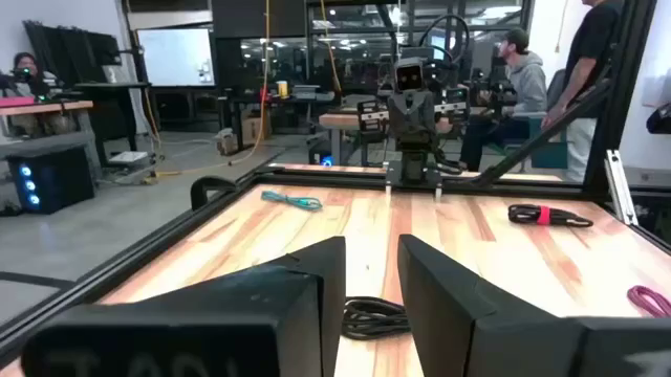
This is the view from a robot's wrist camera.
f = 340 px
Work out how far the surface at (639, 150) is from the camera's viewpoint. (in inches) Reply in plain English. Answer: Measured from the camera, the surface at (639, 150) is 134.9 in away.
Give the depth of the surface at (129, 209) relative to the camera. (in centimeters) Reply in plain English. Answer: The range from the camera to the surface at (129, 209) is 257.1 cm.
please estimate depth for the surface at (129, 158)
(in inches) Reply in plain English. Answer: Looking through the camera, the surface at (129, 158) is about 134.4 in away.
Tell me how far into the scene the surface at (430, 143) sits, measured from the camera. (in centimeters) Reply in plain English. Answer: The camera sees the surface at (430, 143) at a depth of 71.1 cm.
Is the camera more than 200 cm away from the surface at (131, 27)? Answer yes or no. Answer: yes
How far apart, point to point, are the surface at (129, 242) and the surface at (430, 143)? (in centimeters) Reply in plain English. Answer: A string stretched from the surface at (129, 242) to the surface at (430, 143) would measure 204.6 cm.
